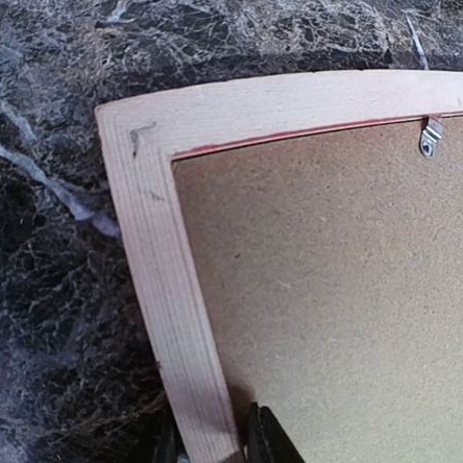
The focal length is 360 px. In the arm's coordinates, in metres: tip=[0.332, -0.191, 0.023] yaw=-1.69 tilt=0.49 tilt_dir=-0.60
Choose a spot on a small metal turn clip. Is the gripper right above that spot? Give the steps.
Small metal turn clip: at (429, 138)
Spot straight below the gripper: (212, 423)
Offset right in the picture ≈ 0.084 m
Offset up in the picture ≈ 0.088 m
Picture right, in the arm's axes = (cos(yaw), sin(yaw)) = (cos(-1.69), sin(-1.69)) = (-0.119, -0.993)
Picture up, in the arm's axes = (-sin(yaw), cos(yaw)) = (0.993, -0.119)
Move = offset right · picture right + offset up · picture up = 0.084 · (-0.119, -0.993) + 0.088 · (0.993, -0.119) = (0.077, -0.094) m
Target = tip + move = (0.332, -0.191) + (0.077, -0.094) = (0.409, -0.285) m
Distance to move = √(0.077² + (-0.094)²) = 0.122 m
Lined up (within 0.02 m)? 0.122 ≥ 0.02, so no
